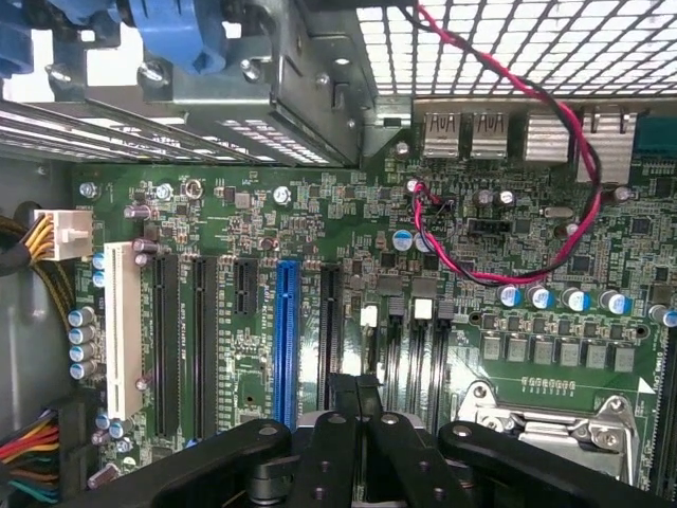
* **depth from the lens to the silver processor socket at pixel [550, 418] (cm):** 17.8
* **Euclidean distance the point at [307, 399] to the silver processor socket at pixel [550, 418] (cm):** 10.8
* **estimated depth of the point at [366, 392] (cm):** 13.6
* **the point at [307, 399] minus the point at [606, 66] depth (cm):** 9.2
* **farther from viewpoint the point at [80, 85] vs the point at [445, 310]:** point at [445, 310]
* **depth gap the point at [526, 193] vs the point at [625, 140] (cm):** 3.5
